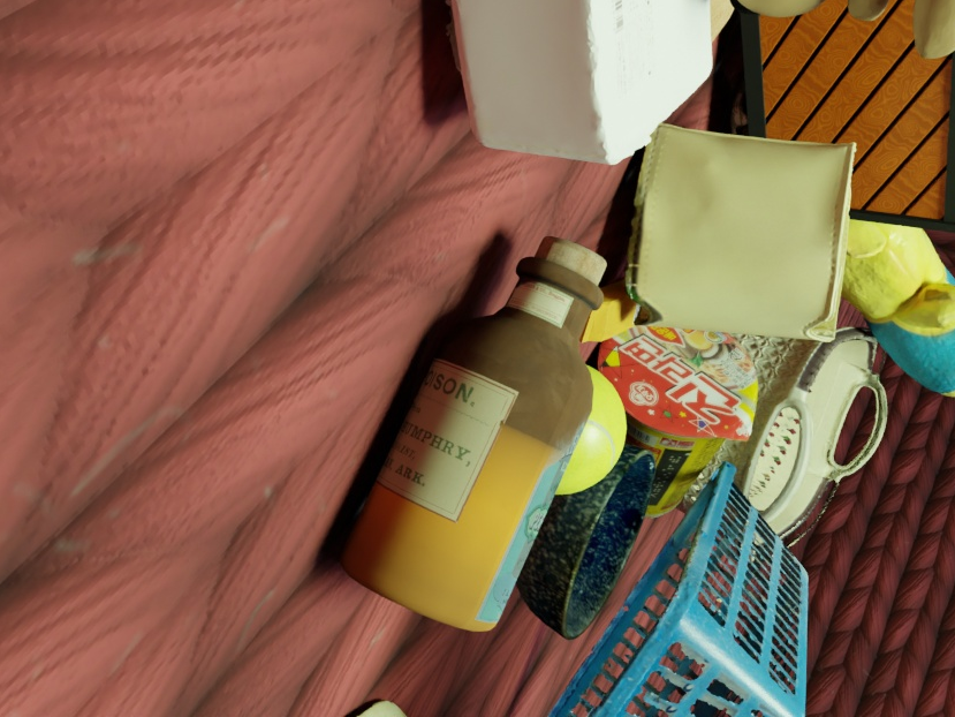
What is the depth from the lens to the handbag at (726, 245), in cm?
58.7
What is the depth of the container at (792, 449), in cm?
83.0
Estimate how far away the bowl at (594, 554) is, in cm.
60.4
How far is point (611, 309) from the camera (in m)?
0.601
